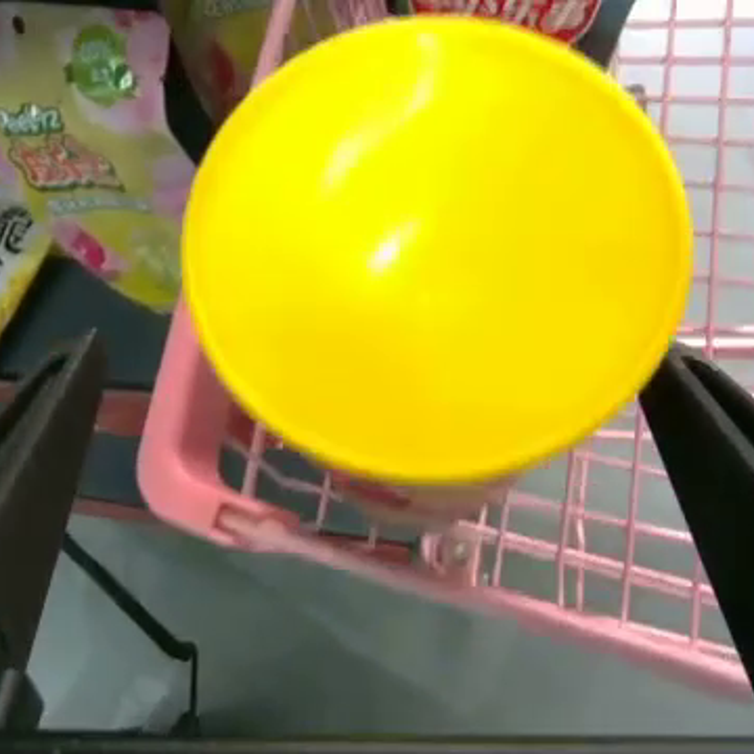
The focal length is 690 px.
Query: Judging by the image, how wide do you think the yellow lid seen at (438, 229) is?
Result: 6.4cm
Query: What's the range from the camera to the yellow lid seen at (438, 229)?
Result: 9.0cm
